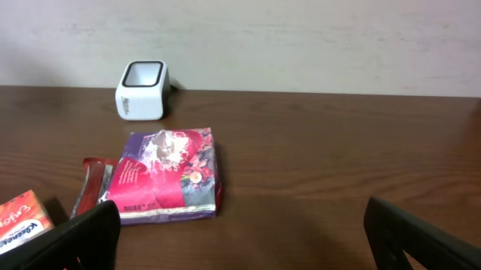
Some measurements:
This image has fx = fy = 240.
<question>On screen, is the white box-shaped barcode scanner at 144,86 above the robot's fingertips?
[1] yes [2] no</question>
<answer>1</answer>
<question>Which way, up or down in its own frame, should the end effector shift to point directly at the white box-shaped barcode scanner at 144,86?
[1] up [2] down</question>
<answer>2</answer>
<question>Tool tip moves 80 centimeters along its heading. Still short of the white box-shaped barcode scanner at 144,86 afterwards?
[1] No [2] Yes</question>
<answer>1</answer>
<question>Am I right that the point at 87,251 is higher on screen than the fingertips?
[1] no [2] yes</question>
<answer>1</answer>
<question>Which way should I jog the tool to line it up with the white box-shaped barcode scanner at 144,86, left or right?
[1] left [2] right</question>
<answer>1</answer>
